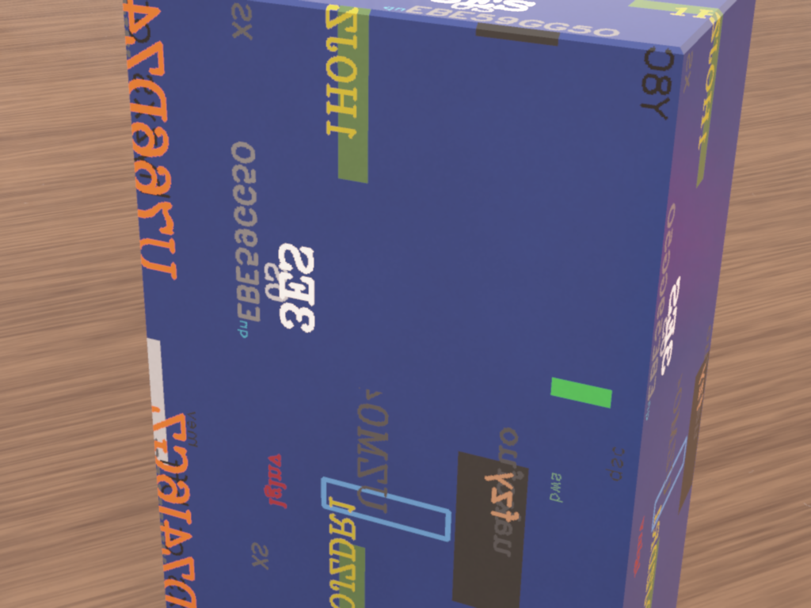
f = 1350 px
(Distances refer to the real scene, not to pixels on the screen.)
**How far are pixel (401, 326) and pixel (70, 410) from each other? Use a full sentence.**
A string stretched from pixel (401, 326) to pixel (70, 410) would measure 0.222m.

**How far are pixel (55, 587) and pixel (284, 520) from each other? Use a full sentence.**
A string stretched from pixel (55, 587) to pixel (284, 520) would measure 0.113m.

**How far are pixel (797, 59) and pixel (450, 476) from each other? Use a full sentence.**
A string stretched from pixel (797, 59) to pixel (450, 476) would measure 0.643m.

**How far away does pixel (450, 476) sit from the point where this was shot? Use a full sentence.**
The camera sees pixel (450, 476) at a depth of 0.234m.

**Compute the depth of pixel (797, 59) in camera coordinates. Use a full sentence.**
The photo places pixel (797, 59) at a depth of 0.809m.

